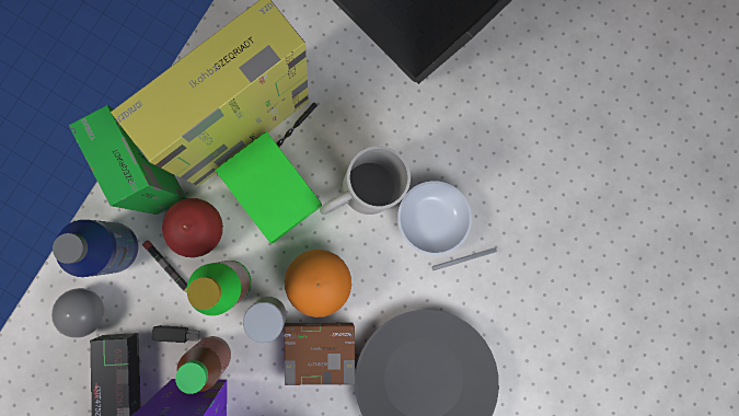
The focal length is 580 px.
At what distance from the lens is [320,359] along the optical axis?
2.195 ft

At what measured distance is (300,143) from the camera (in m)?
0.71

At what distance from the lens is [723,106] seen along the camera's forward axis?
76.5 centimetres

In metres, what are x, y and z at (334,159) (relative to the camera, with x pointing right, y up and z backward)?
(-0.044, 0.061, -0.715)

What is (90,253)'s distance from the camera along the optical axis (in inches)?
22.58

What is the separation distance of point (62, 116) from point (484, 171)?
3.627 ft

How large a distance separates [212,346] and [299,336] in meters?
0.10

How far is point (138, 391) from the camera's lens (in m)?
0.67

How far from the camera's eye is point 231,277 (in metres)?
0.58

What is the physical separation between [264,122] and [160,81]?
17.0cm

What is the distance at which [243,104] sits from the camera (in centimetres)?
53.5

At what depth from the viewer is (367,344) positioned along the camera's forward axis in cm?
68.1

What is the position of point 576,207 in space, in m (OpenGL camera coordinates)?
(0.255, 0.001, -0.739)

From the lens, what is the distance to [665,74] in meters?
0.76

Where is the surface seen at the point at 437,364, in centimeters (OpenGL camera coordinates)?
(8.0, -18.7, -70.6)

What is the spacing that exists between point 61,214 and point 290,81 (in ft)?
3.35
